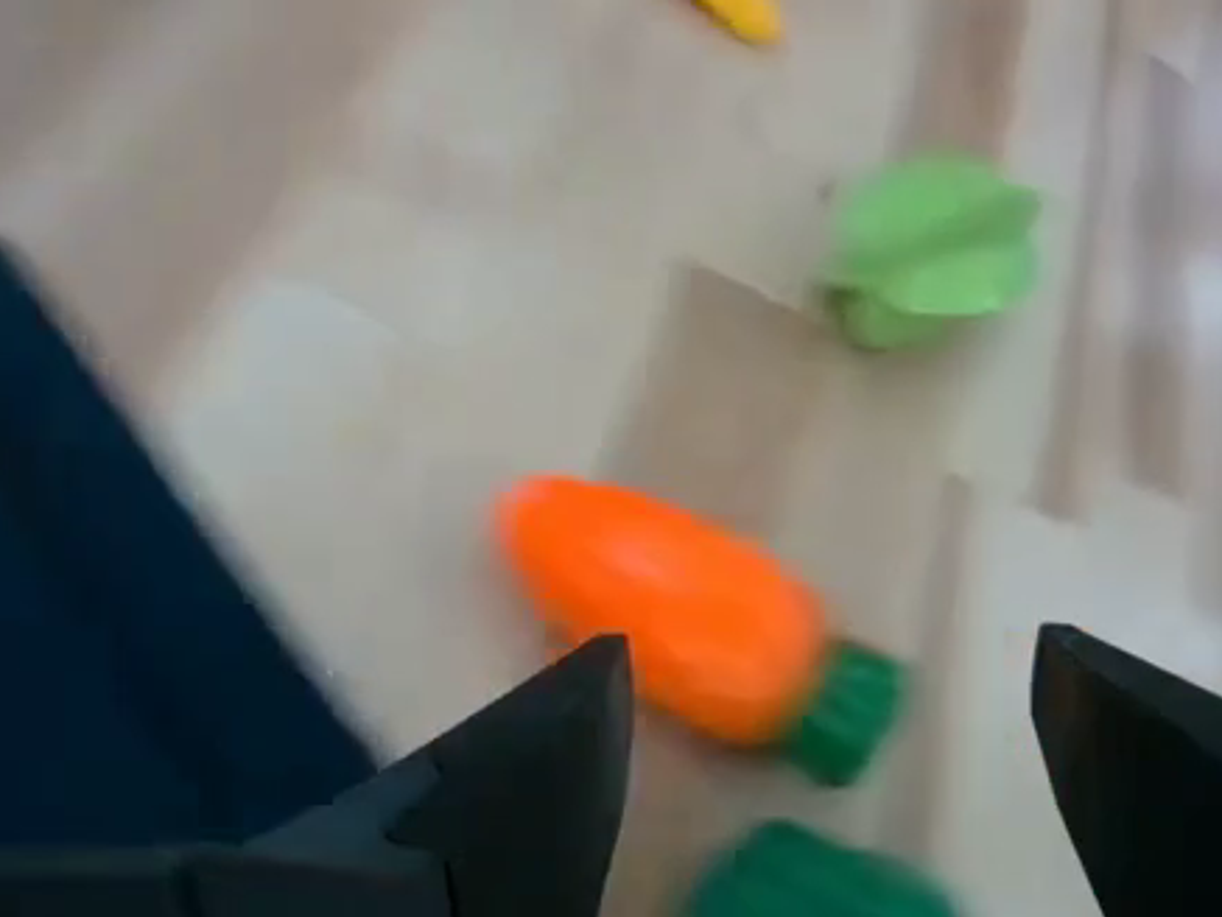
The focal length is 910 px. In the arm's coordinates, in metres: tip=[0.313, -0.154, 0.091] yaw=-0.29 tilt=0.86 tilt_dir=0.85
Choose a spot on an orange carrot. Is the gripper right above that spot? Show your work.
Orange carrot: at (678, 616)
Going straight down, the gripper lands at: (594, 772)
Gap right in the image ≈ 0.005 m
Gap up in the image ≈ 0.025 m
Image right, in the arm's axes = (cos(yaw), sin(yaw)) = (cos(-0.29), sin(-0.29)) = (0.958, -0.286)
Image up, in the arm's axes = (-sin(yaw), cos(yaw)) = (0.286, 0.958)
Move = gap right * image right + gap up * image up = 0.005 * (0.958, -0.286) + 0.025 * (0.286, 0.958) = (0.012, 0.023) m
Goal = tip + move = (0.313, -0.154) + (0.012, 0.023) = (0.325, -0.131) m
Distance to move = sqrt(0.012^2 + 0.023^2) = 0.026 m
Lined up (within 0.02 m)? 0.026 >= 0.02, so no
